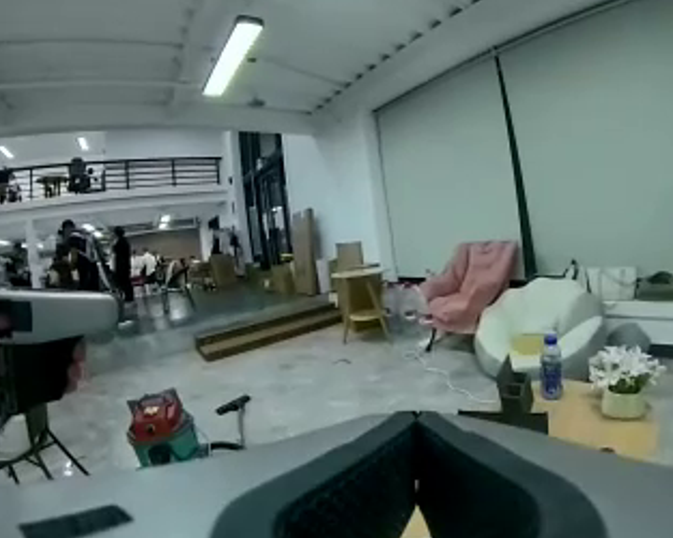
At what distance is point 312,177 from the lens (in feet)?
15.830

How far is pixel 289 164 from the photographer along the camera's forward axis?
17.761 feet

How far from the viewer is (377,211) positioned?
12.400 ft

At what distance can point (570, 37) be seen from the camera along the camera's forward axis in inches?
66.68

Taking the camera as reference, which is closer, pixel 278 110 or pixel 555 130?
pixel 555 130

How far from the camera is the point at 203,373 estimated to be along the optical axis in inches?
118.63

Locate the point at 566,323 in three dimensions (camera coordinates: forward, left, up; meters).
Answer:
(1.777, -1.484, -0.386)

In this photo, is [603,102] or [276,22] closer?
[603,102]

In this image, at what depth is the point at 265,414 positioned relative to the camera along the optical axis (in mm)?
2101

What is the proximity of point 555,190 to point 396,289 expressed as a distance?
1.833 m

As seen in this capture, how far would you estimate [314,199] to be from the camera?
15.984 ft

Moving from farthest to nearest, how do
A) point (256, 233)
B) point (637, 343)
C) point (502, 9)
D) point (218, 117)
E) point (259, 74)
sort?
point (256, 233) > point (218, 117) > point (259, 74) > point (502, 9) > point (637, 343)

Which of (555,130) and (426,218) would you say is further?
(426,218)

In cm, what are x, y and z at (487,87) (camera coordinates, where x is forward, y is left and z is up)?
(242.1, -127.3, 163.2)

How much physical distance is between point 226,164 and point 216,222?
1.571m

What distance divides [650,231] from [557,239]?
721 mm

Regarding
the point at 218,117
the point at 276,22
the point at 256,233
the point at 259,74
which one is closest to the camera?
the point at 276,22

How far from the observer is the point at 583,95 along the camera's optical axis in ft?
5.710

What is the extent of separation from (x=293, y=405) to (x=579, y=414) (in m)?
1.795

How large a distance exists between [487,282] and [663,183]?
4.739ft

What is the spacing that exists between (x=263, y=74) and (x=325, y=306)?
287.6 cm

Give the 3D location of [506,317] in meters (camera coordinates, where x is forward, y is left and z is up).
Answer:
(2.069, -1.179, -0.358)

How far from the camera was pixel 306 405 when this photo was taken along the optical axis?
6.992 feet
